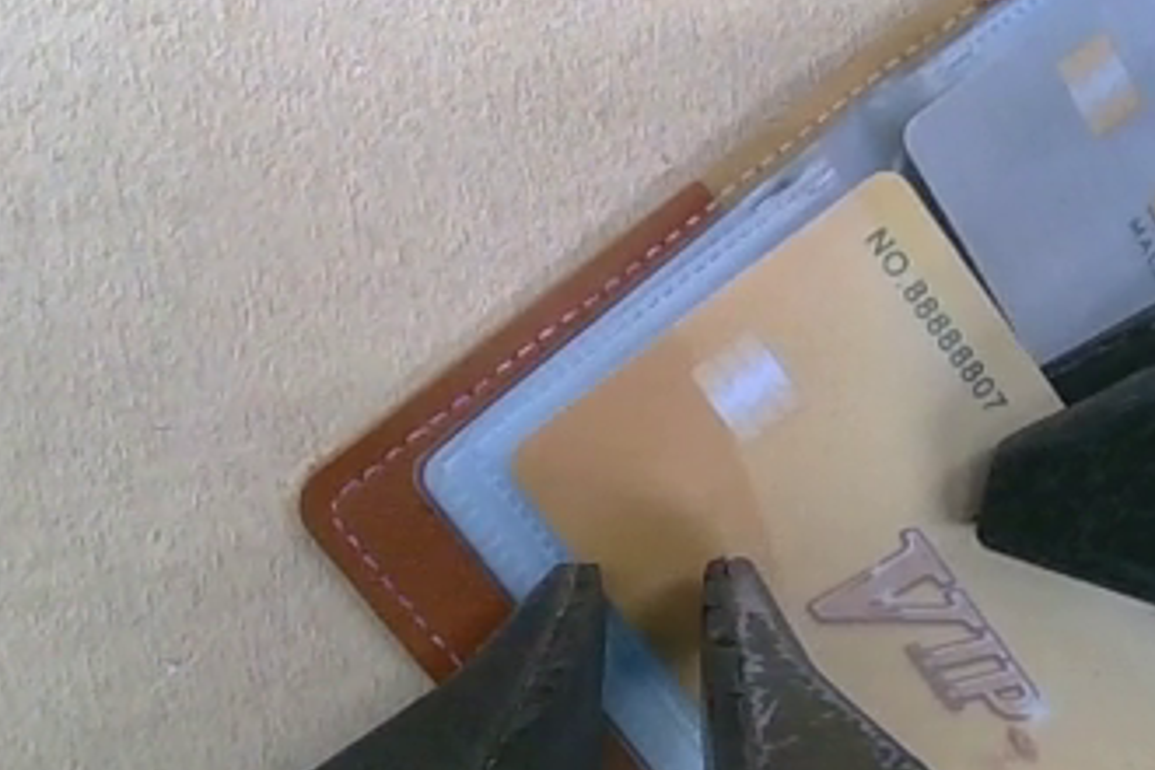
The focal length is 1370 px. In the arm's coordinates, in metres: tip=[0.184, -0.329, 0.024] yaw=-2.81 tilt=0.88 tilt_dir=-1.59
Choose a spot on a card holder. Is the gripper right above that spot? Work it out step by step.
Card holder: at (414, 509)
Going straight down, the gripper lands at: (639, 585)
Gap right in the image ≈ -0.023 m
Gap up in the image ≈ 0.009 m
Image right, in the arm's axes = (cos(yaw), sin(yaw)) = (cos(-2.81), sin(-2.81)) = (-0.946, -0.326)
Image up, in the arm's axes = (-sin(yaw), cos(yaw)) = (0.326, -0.946)
Move = gap right × image right + gap up × image up = -0.023 × (-0.946, -0.326) + 0.009 × (0.326, -0.946) = (0.025, -0.001) m
Target = tip + move = (0.184, -0.329) + (0.025, -0.001) = (0.209, -0.330) m
Distance to move = √(0.025² + (-0.001)²) = 0.025 m
Lined up (within 0.02 m)? 0.025 ≥ 0.02, so no
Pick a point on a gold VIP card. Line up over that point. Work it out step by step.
Gold VIP card: at (813, 421)
Going straight down, the gripper lands at: (639, 585)
Gap right in the image ≈ 0.018 m
Gap up in the image ≈ 0.018 m
Image right, in the arm's axes = (cos(yaw), sin(yaw)) = (cos(-2.81), sin(-2.81)) = (-0.946, -0.326)
Image up, in the arm's axes = (-sin(yaw), cos(yaw)) = (0.326, -0.946)
Move = gap right × image right + gap up × image up = 0.018 × (-0.946, -0.326) + 0.018 × (0.326, -0.946) = (-0.011, -0.023) m
Target = tip + move = (0.184, -0.329) + (-0.011, -0.023) = (0.173, -0.352) m
Distance to move = √((-0.011)² + (-0.023)²) = 0.025 m
Already lined up (within 0.02 m)? 0.025 ≥ 0.02, so no
